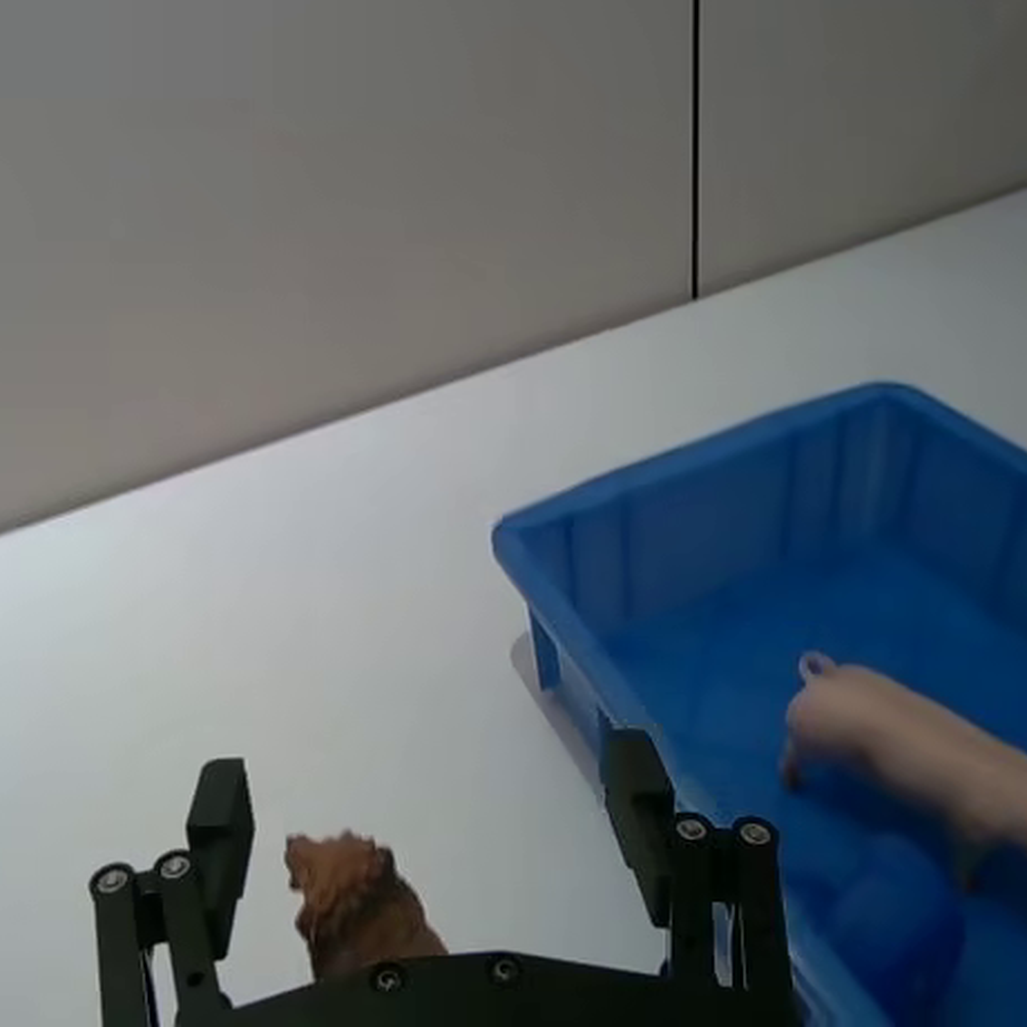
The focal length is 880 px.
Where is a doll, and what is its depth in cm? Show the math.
Position in the image: (362, 905)
Opposite edges: (299, 910), (410, 885)
Span in pixels = √((410 - 299)² + (910 - 885)²) = 114 px
Real span ≈ 2.9 cm
Distance = focal length × real span / span in pixels = 880 × 2.9 / 114 = 22.4 cm
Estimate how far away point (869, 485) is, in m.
0.354
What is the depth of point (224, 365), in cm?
49.6
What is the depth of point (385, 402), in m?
0.541
